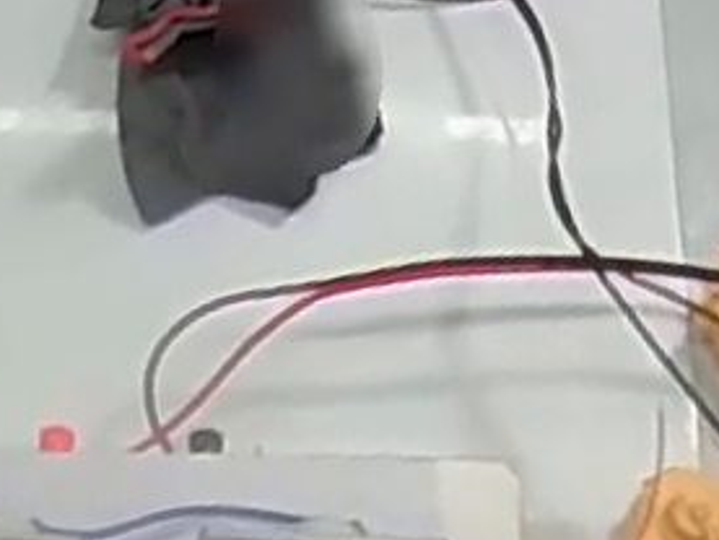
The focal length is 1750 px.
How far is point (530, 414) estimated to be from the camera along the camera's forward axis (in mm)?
616

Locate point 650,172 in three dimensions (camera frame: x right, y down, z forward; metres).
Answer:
(0.107, -0.036, 0.656)

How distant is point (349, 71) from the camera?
650 millimetres

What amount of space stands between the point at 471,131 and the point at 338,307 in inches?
3.70

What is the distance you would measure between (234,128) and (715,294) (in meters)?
0.179

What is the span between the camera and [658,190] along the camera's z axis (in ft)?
2.135

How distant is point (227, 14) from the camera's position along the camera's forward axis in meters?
0.628

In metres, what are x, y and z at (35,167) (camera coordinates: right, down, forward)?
(-0.123, -0.039, 0.654)

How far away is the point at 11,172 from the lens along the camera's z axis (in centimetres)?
65.5

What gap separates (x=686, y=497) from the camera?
0.563 m

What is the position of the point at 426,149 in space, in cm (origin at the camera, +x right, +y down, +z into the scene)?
(2.5, -4.5, 65.6)

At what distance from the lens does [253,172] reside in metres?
0.638

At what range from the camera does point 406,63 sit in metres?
0.671

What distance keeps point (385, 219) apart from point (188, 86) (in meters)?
0.087

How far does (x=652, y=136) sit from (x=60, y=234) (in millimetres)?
224

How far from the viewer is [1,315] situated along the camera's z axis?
0.634 m

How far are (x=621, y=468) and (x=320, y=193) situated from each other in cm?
14.6

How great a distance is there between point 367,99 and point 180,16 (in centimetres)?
8.1
